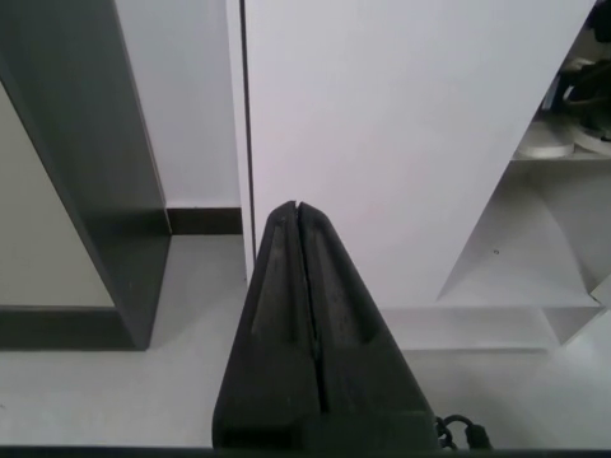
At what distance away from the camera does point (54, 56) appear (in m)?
0.417

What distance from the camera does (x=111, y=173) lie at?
1.867 feet

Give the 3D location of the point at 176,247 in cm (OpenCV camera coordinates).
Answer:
(-28.0, 3.9, 87.1)

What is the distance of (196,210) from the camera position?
0.874m

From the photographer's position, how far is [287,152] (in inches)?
16.52

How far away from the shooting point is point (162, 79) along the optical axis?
67.6 cm

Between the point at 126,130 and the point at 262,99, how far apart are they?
349mm

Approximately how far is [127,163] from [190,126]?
0.156 meters

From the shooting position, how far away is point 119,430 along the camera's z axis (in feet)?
2.144

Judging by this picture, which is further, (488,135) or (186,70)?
(186,70)

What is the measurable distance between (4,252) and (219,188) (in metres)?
0.423

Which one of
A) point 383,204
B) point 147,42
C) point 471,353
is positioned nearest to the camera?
point 383,204

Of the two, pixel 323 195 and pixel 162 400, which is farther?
pixel 162 400

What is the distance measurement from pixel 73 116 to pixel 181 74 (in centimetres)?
25.6

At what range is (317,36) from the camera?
338mm

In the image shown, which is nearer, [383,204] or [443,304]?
[383,204]

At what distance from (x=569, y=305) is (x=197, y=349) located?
61.7 centimetres

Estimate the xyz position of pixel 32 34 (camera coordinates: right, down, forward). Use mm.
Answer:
(-265, -189, 377)

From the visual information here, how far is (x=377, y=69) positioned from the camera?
363 mm

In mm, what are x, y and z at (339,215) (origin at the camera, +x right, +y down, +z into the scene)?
(37, -16, 494)

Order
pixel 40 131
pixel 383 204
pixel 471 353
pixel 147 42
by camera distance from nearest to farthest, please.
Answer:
pixel 40 131, pixel 383 204, pixel 147 42, pixel 471 353

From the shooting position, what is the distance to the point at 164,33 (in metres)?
0.622

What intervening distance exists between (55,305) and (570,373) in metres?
0.889
